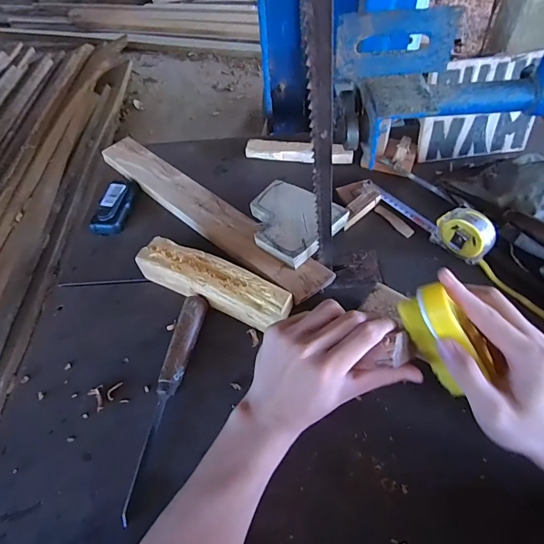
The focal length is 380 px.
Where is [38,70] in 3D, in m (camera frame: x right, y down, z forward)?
(-1.029, -0.887, 1.658)

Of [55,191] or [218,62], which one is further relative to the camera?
[218,62]

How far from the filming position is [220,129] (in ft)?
6.43

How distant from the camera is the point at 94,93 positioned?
183.7cm

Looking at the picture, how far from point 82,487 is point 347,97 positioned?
45.4 cm

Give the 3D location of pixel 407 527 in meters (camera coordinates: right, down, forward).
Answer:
(0.122, 0.230, 0.339)

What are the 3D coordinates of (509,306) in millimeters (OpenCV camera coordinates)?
(192, 28, 303)

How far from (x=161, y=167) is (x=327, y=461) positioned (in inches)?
20.03

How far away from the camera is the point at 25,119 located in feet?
4.98

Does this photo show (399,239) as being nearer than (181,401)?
No

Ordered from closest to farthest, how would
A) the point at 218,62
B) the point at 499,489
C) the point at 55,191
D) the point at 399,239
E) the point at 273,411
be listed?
the point at 273,411 < the point at 499,489 < the point at 399,239 < the point at 55,191 < the point at 218,62

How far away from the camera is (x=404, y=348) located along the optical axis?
305mm

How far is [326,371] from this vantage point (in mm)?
281

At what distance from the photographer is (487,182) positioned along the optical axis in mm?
539

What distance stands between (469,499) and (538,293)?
254 mm

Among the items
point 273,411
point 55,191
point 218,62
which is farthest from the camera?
point 218,62

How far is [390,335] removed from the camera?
300mm

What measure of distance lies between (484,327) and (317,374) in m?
0.14

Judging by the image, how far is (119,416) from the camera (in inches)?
16.18

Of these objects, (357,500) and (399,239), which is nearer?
(357,500)

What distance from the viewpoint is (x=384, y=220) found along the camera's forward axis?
0.56 meters

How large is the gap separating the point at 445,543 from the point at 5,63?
6.399ft

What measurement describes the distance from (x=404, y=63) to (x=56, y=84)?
1.87 meters
